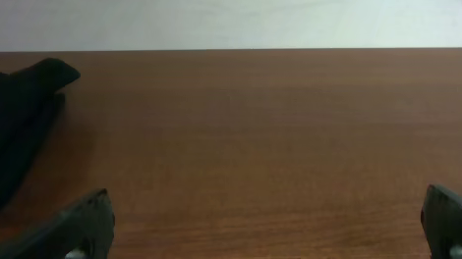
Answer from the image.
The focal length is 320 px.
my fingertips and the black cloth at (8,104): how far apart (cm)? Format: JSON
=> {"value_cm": 38.4}
